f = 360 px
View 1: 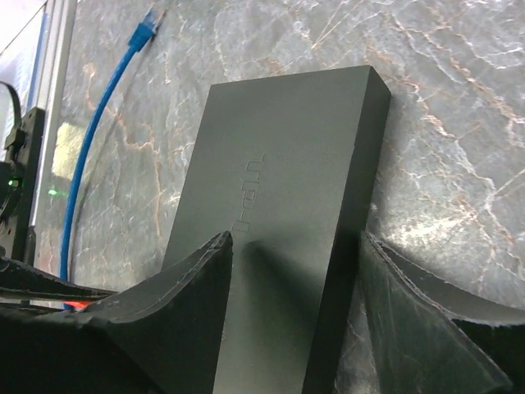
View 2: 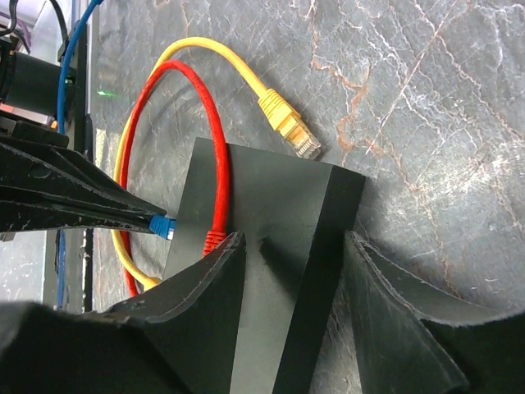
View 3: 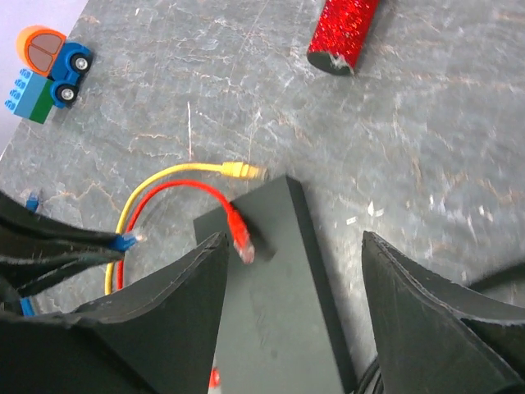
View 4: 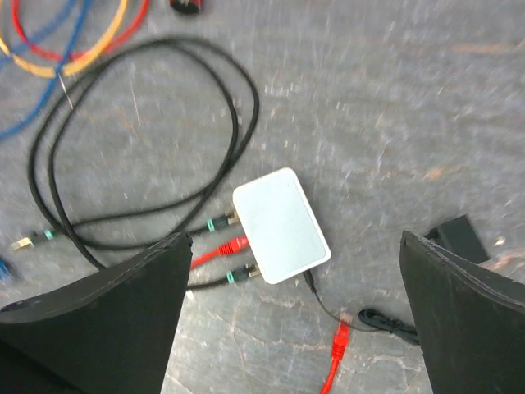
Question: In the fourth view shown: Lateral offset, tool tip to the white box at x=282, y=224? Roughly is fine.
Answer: left by 14 millimeters

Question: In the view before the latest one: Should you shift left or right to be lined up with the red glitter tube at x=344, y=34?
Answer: right

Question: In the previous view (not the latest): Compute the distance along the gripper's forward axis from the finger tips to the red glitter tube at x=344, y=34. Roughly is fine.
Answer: 181 millimeters

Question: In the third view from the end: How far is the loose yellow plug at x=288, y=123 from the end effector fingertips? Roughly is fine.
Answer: 59 millimeters

